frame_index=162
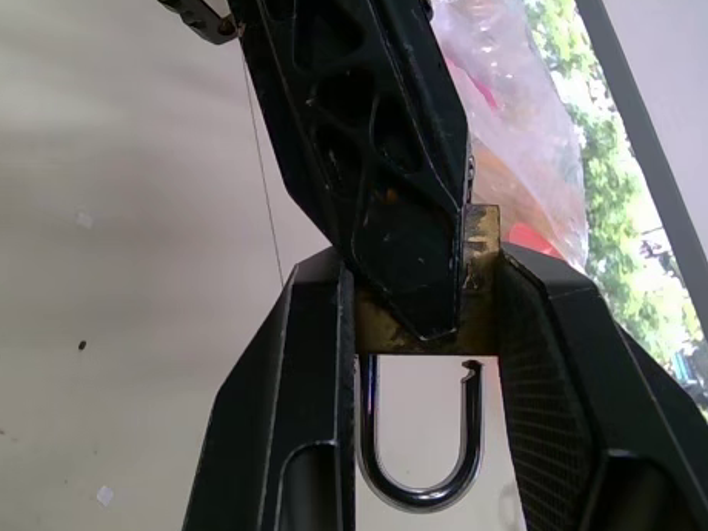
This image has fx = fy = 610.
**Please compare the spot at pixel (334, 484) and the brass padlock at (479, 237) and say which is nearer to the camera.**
spot at pixel (334, 484)

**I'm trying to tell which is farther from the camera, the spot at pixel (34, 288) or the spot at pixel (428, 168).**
spot at pixel (34, 288)

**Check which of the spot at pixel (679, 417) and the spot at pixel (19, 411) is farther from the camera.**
spot at pixel (19, 411)

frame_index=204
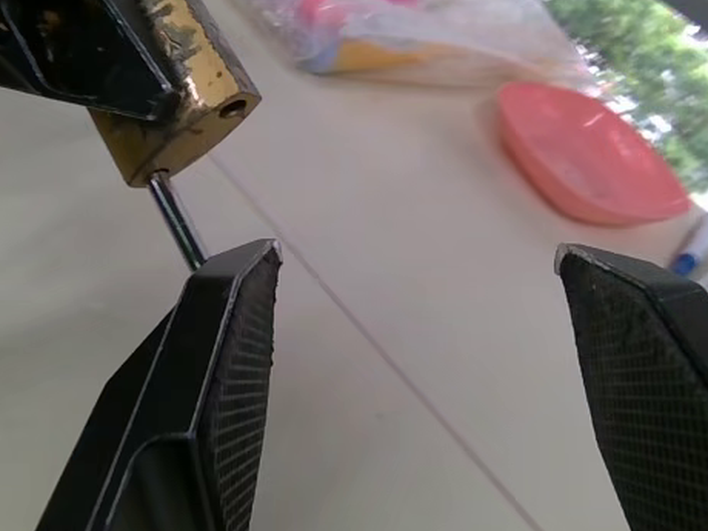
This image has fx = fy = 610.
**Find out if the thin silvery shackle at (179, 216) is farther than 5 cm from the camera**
Yes.

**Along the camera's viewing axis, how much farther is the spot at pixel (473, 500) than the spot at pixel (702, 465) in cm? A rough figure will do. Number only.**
19

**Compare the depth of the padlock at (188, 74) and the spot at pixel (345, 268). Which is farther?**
spot at pixel (345, 268)

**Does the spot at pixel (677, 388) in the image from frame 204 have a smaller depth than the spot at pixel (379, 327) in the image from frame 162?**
Yes.

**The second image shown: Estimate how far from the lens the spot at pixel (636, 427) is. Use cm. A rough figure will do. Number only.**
8

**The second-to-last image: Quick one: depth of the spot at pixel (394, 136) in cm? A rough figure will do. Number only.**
9

